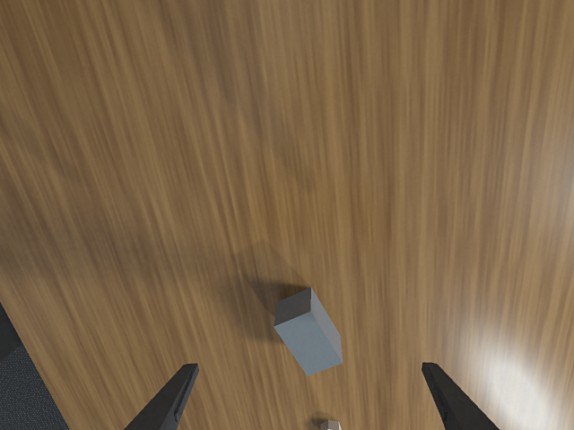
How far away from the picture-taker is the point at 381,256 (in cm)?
16.7

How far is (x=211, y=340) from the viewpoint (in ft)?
0.65

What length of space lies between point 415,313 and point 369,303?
27 millimetres

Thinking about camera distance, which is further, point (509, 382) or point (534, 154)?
point (509, 382)

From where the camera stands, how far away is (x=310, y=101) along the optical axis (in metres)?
0.14

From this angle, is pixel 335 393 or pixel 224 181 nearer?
pixel 224 181

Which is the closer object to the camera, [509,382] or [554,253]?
[554,253]

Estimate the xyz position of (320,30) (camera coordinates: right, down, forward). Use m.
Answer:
(0.015, -0.078, 0.132)

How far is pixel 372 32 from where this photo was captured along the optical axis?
0.428ft

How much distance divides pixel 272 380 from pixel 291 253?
93mm

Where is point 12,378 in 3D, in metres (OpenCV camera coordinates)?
(-1.133, 0.680, 1.390)

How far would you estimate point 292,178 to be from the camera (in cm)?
15.6

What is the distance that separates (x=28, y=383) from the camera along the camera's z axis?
1394 millimetres

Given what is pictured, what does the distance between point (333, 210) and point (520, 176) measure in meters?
0.09

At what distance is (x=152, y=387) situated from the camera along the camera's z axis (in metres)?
0.21

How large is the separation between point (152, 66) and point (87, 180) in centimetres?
6.7

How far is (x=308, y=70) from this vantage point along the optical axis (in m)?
0.14

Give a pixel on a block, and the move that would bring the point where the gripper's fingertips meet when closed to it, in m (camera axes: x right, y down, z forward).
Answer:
[308,331], offset (0.001, -0.005, 0.025)
